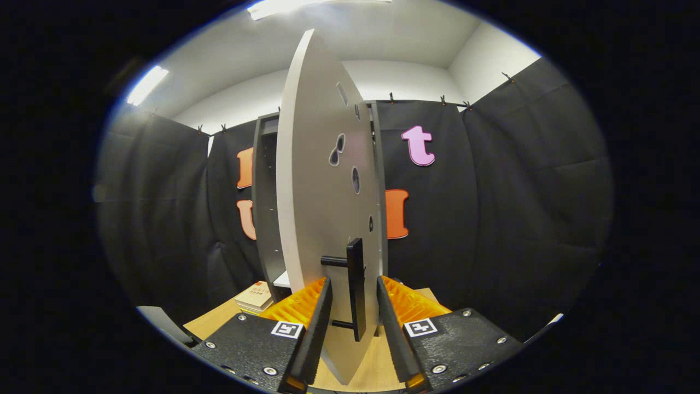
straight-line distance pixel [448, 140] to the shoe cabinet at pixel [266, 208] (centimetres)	102.9
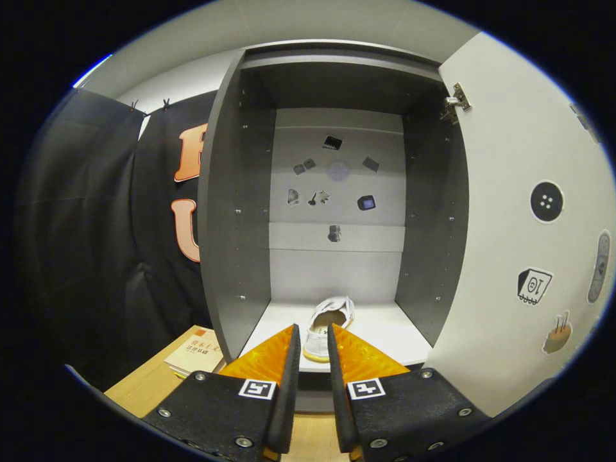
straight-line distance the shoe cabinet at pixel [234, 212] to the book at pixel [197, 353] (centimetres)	51.3
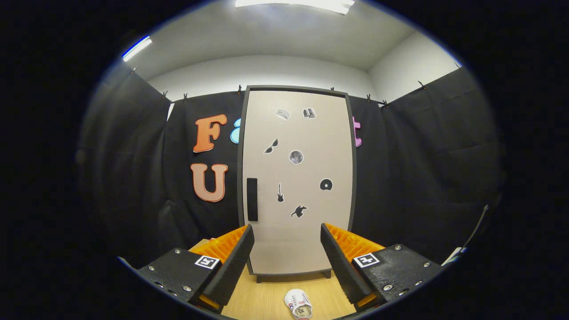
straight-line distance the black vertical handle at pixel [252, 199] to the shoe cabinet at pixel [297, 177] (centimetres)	15.1
